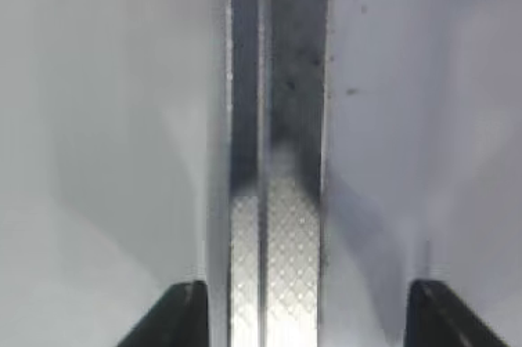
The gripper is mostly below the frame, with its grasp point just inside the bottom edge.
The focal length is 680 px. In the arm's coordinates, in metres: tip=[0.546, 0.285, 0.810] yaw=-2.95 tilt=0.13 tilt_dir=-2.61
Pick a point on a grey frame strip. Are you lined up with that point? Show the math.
Grey frame strip: pixel (274, 299)
Going straight down, the gripper lands at: (304, 315)
Gap right in the image ≈ -0.005 m
Gap up in the image ≈ 0.004 m
Image right, in the arm's axes = (cos(yaw), sin(yaw)) = (cos(-2.95), sin(-2.95)) = (-0.982, -0.190)
Image up, in the arm's axes = (-sin(yaw), cos(yaw)) = (0.190, -0.982)
Move = gap right × image right + gap up × image up = -0.005 × (-0.982, -0.190) + 0.004 × (0.190, -0.982) = (0.006, -0.003) m
Target = tip + move = (0.546, 0.285) + (0.006, -0.003) = (0.552, 0.282) m
Distance to move = √(0.006² + (-0.003)²) = 0.007 m
Lined up (within 0.02 m)? 0.007 < 0.02, so yes
